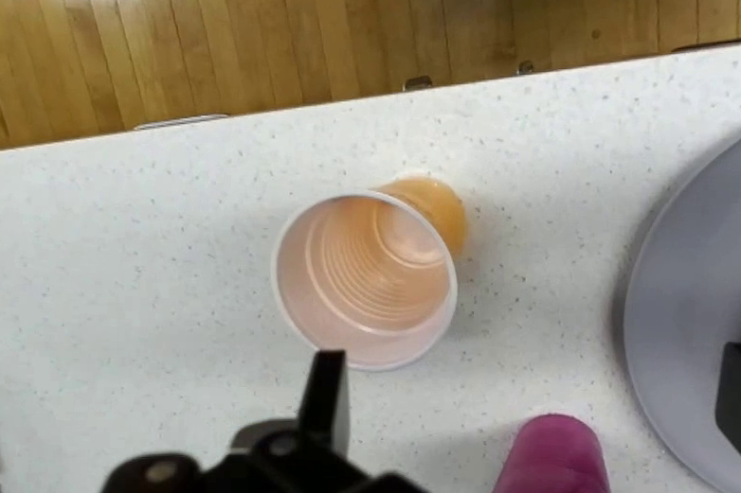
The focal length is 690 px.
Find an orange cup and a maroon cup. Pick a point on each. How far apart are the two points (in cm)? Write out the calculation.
Orange cup: pixel (367, 280), depth ~ 40.7 cm
Maroon cup: pixel (554, 460), depth ~ 39.0 cm
Offset across the image ~ 14.7 cm
Depth offset = 40.7 - 39.0 = 1.7 cm
Straight-line distance = sqrt(offset across the image**2 + depth offset**2) = sqrt(14.7**2 + 1.7**2) = 14.8 cm
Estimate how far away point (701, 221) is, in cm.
38.2
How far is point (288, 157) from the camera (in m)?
0.443
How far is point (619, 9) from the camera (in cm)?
113.9
